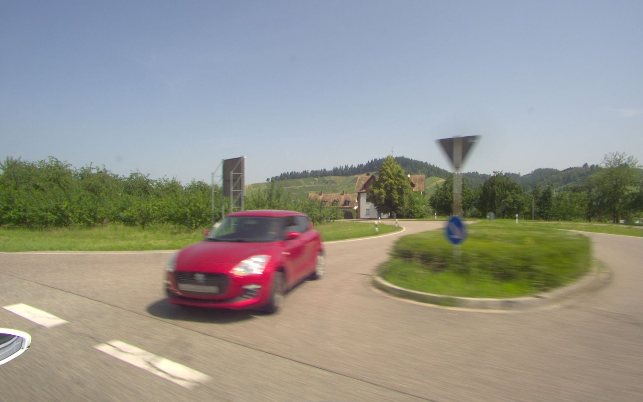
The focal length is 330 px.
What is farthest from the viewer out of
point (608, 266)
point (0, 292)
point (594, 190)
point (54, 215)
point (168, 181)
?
point (168, 181)

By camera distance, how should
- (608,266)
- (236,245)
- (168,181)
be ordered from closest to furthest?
(236,245)
(608,266)
(168,181)

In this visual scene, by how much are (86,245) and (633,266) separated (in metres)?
18.7

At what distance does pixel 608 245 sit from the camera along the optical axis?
1564 centimetres

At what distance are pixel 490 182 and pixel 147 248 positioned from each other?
59589 millimetres

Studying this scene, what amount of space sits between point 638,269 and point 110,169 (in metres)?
78.2

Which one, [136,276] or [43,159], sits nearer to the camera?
[136,276]

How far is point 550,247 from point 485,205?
66.3 meters

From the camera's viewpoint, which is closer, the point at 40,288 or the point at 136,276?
the point at 40,288

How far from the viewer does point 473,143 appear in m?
6.69

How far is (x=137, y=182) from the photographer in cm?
6961

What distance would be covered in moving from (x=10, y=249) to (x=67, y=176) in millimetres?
48125

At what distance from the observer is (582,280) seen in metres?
6.57

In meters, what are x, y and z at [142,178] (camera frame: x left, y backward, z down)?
(38.75, -71.19, -6.00)

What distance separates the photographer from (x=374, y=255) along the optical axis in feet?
36.4

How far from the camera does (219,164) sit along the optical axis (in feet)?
54.1

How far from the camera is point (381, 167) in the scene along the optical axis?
72.9 metres

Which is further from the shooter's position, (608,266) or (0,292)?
(608,266)

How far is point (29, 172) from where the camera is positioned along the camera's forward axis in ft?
162

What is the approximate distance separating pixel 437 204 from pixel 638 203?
93.7ft

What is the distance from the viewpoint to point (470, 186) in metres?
62.2

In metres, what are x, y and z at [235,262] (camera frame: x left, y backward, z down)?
(1.17, -4.46, 0.72)

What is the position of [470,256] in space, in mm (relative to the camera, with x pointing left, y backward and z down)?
(-2991, -6611, 959)
